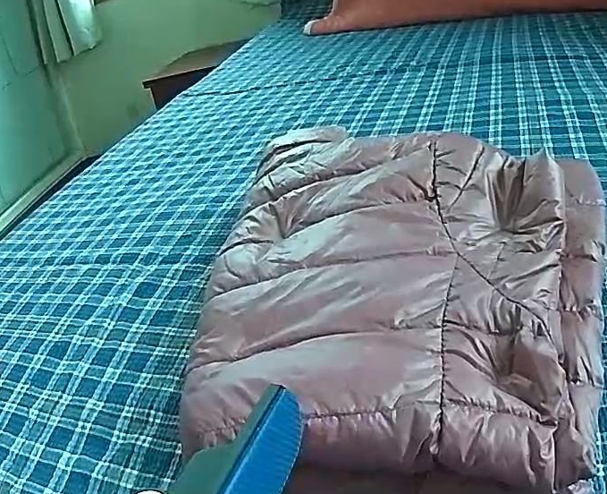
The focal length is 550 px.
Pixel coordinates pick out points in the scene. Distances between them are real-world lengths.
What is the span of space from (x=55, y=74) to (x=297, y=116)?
1.992 meters

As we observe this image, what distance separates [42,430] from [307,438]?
0.273 meters

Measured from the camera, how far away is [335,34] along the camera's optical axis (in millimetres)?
1377

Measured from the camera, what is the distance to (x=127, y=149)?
0.956 meters

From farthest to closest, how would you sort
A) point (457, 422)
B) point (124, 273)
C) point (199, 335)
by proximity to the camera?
point (124, 273), point (199, 335), point (457, 422)

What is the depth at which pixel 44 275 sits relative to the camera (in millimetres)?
631

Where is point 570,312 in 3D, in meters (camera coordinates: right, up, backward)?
(0.162, -0.041, -0.306)

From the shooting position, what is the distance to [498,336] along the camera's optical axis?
11.49 inches

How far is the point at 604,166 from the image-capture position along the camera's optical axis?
53.4 cm

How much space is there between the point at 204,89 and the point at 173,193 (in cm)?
55.3

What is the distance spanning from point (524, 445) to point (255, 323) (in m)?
0.175

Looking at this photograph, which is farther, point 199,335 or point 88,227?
point 88,227

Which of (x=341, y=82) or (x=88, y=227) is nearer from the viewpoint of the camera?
(x=88, y=227)

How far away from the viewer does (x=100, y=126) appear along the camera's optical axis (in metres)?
2.443

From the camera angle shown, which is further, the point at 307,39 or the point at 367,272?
the point at 307,39

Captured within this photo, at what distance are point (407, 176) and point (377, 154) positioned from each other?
2.44 inches

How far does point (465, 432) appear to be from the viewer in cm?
24.6

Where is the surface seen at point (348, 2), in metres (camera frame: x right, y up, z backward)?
(0.098, 0.725, -1.526)

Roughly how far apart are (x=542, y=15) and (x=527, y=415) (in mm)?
1291

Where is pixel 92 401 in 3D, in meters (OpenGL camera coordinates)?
(-0.184, -0.123, -0.425)

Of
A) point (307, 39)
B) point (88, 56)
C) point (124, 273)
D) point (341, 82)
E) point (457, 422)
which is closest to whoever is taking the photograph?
point (457, 422)

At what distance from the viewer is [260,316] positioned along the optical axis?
343 millimetres

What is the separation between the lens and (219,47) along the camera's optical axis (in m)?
1.968
